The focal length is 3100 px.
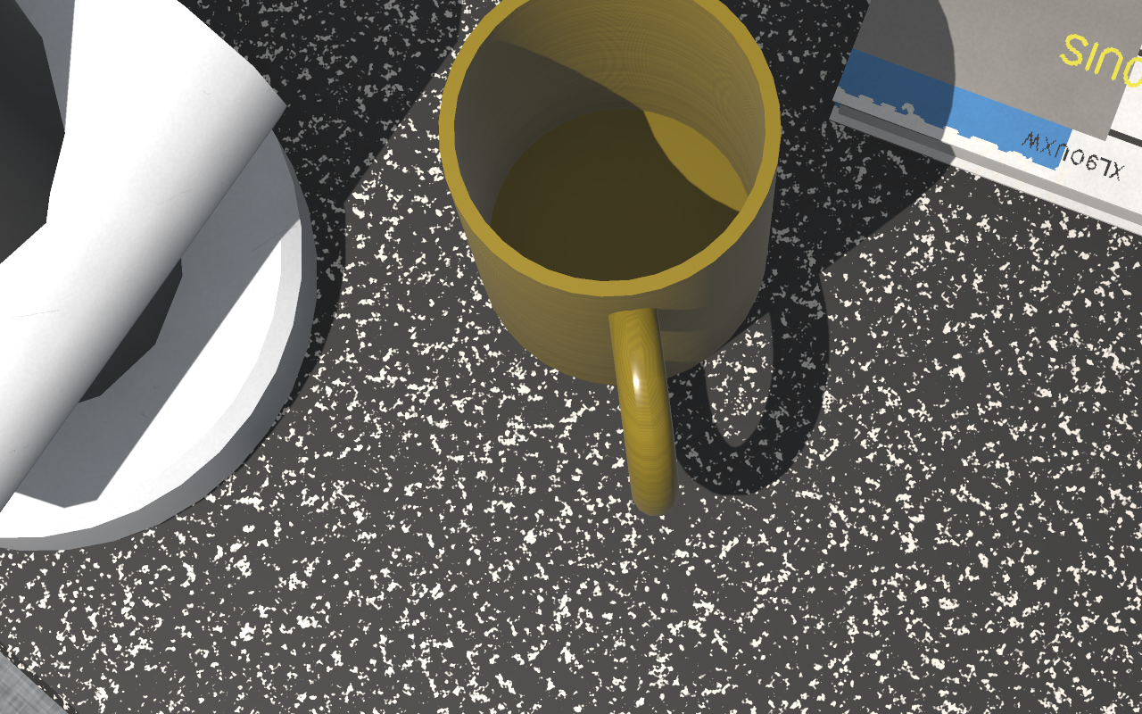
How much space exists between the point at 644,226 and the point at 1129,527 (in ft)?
0.42

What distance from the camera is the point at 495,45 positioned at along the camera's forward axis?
24.19 inches

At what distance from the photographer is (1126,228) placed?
702mm

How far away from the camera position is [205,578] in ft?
2.29

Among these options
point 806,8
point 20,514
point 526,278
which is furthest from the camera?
point 806,8

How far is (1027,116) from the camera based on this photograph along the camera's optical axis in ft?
2.26

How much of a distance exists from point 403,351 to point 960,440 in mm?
127

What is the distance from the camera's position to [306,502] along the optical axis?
701mm

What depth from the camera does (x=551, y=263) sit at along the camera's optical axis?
2.307 ft

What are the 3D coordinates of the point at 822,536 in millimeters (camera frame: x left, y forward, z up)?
(-56, 695, -40)

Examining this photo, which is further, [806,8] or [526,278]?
[806,8]

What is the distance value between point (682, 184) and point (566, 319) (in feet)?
0.29

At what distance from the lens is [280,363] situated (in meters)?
0.68

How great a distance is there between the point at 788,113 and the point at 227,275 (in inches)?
5.32

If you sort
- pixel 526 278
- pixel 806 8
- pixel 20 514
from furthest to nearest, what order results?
pixel 806 8
pixel 20 514
pixel 526 278

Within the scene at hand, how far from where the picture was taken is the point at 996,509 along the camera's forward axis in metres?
0.69

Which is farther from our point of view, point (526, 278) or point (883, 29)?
point (883, 29)

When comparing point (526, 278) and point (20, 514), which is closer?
point (526, 278)

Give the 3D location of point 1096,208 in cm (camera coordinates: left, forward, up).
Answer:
(-11.9, 70.3, 3.4)

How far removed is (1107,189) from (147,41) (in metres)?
0.23

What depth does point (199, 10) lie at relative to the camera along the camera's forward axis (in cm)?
72.0

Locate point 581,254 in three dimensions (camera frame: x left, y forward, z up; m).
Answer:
(-0.002, 0.703, 0.023)

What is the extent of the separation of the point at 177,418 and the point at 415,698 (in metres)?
0.08
